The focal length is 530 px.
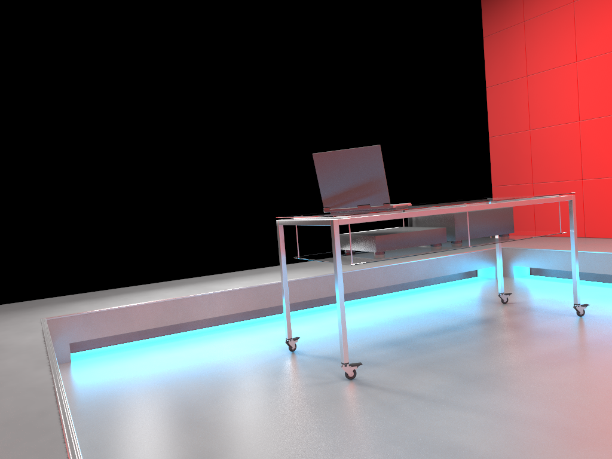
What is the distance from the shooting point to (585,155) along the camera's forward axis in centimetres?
451

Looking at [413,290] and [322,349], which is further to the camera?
[413,290]

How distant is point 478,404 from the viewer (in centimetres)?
186

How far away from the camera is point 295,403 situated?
2.00 meters

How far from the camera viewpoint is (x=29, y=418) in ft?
4.57

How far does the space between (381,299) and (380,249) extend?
4.77 ft

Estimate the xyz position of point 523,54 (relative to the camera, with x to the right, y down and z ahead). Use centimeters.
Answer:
(203, -164, 494)

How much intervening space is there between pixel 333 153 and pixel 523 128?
3.33 m

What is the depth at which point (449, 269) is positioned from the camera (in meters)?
4.10

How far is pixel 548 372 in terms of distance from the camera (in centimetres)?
213

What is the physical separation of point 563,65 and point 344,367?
375cm

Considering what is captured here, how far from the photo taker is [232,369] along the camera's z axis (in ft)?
8.14

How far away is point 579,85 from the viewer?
14.7 ft

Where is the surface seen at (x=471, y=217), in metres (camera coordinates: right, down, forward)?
(0.86, -0.06, 2.74)

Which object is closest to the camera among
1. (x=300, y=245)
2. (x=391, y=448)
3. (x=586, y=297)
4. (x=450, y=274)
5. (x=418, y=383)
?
(x=391, y=448)

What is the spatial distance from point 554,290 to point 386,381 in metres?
2.09

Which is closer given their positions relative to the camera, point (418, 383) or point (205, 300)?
point (418, 383)

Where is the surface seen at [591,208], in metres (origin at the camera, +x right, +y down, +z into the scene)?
(2.43, -0.18, 4.51)

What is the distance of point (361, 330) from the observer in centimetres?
302

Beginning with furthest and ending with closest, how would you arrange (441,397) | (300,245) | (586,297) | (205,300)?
1. (300,245)
2. (586,297)
3. (205,300)
4. (441,397)

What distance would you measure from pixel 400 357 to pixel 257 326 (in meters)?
1.13

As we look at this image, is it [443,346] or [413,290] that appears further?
[413,290]

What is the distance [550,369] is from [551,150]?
3162mm
